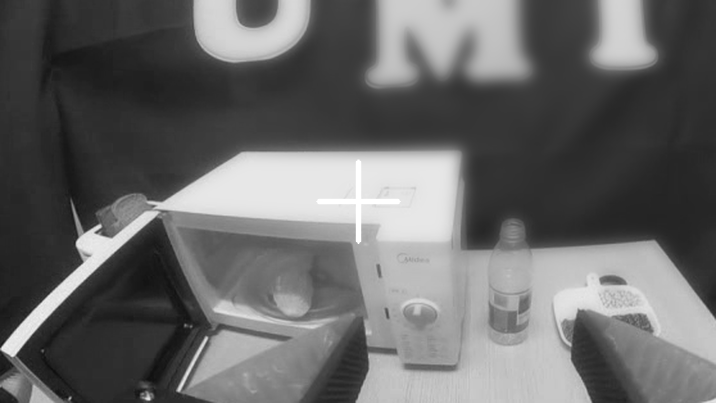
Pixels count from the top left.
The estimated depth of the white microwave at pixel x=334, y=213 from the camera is 19.0 in.
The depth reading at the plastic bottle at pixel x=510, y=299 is 20.1 in.
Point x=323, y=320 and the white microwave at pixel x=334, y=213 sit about 8.7 in from each other.
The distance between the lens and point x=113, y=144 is 37.7 in.
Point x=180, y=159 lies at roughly 38.2 in from the camera.
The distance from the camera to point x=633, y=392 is 3.1 in.
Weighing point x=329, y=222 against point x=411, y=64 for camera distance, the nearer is point x=329, y=222.
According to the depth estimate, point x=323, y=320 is 23.7 in from the camera.
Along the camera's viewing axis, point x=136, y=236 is 19.2 in out.
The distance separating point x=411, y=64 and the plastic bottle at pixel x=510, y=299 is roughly 22.0 in.
